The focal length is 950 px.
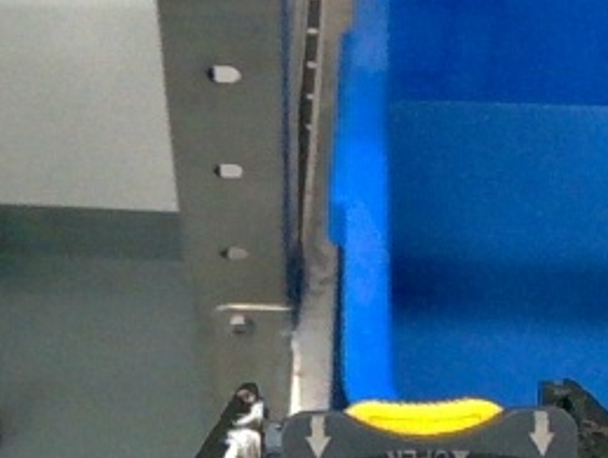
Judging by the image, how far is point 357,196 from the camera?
384 mm

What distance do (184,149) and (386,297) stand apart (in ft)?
0.349

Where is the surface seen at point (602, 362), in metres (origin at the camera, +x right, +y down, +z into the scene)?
(0.154, 0.069, 0.487)

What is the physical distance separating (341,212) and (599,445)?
295 millimetres

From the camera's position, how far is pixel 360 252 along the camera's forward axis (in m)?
0.364

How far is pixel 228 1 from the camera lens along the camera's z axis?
34.9cm

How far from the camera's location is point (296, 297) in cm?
45.1

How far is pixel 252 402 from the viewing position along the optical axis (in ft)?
0.273

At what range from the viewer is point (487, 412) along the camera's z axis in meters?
0.094

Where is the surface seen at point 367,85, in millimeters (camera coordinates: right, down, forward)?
(28, -64, 422)

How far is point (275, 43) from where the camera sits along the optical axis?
1.170 ft

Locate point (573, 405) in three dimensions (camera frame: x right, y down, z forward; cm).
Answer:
(2.7, 1.7, 9.4)

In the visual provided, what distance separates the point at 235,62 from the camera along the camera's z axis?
36.3 cm

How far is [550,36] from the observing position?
1.797 feet

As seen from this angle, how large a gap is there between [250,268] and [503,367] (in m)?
0.148
